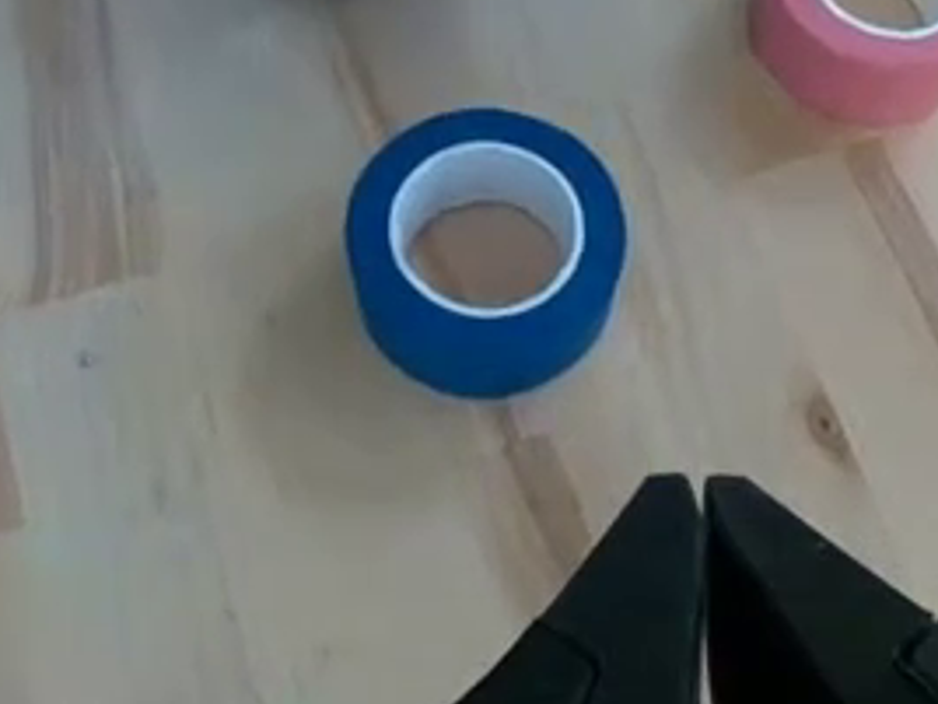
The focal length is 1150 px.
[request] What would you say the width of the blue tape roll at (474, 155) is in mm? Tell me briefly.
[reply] Something like 58 millimetres.
